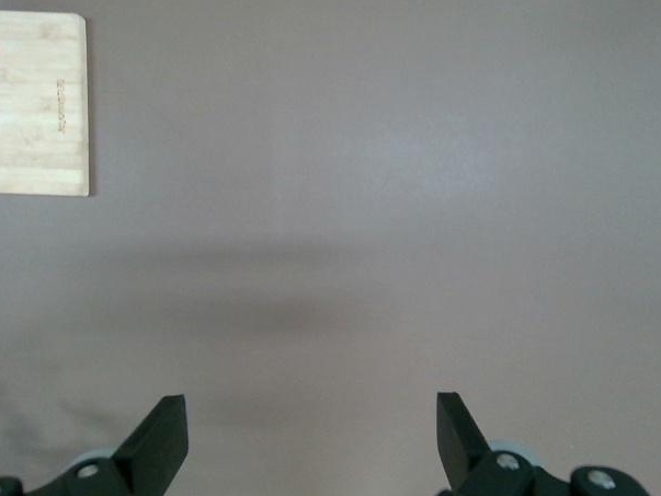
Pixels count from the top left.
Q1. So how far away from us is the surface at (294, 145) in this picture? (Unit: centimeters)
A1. Depth: 57.8 centimetres.

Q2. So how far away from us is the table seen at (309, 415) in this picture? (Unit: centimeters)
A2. Depth: 62.2 centimetres.

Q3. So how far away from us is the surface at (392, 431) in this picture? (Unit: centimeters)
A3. Depth: 61.6 centimetres.

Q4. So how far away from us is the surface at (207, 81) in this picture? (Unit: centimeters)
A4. Depth: 57.6 centimetres.

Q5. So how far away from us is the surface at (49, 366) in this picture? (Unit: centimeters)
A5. Depth: 63.9 centimetres.

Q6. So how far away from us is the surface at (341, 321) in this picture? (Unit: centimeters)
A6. Depth: 60.2 centimetres.

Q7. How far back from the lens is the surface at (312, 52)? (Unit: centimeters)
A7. Roughly 56.3 centimetres from the viewpoint.

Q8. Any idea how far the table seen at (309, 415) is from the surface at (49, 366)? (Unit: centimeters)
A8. It's about 39.6 centimetres.

